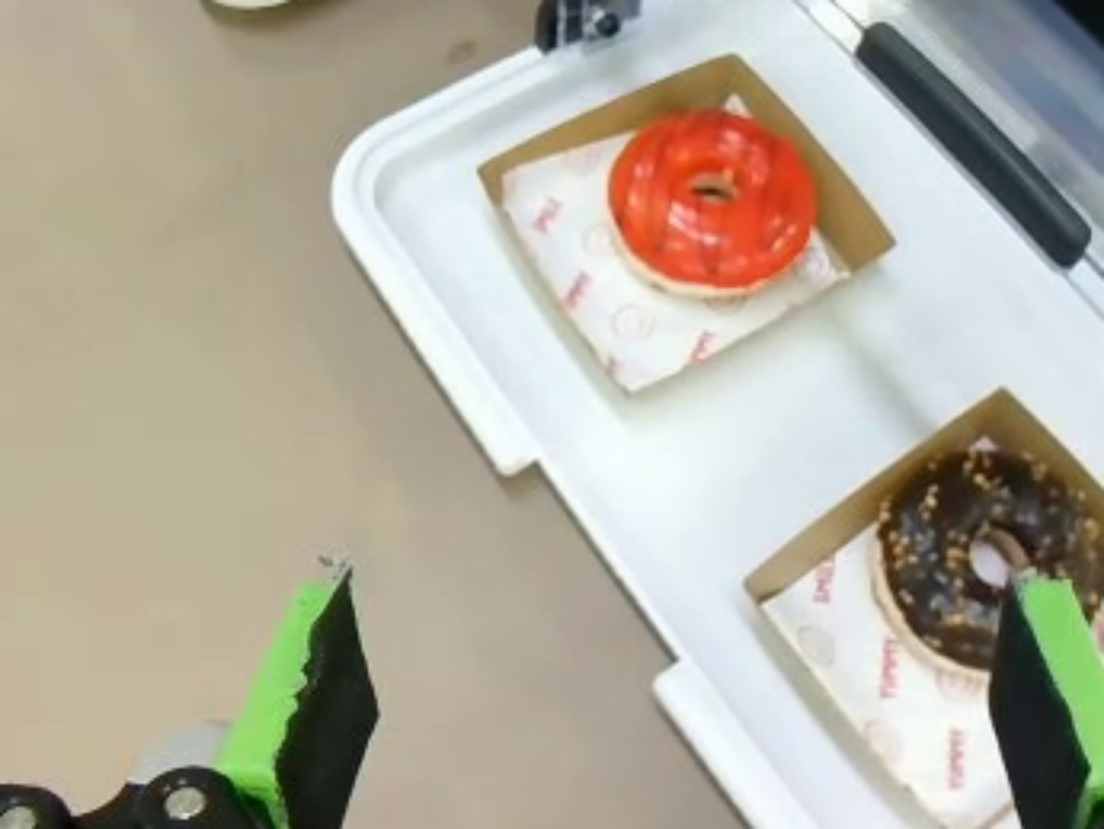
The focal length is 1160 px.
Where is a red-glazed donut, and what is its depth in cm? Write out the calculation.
Pixel: (708, 196)
Opposite edges: (609, 201), (814, 201)
Apparent span = 814 - 609 = 205 px
True span ~ 9.0 cm
Depth = focal length * true span / apparent span = 1160 * 9.0 / 205 = 50.9 cm
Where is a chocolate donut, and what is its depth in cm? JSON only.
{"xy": [971, 500], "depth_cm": 43.8}
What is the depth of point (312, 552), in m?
0.450
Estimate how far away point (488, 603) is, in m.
0.445
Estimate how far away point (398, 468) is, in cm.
47.1
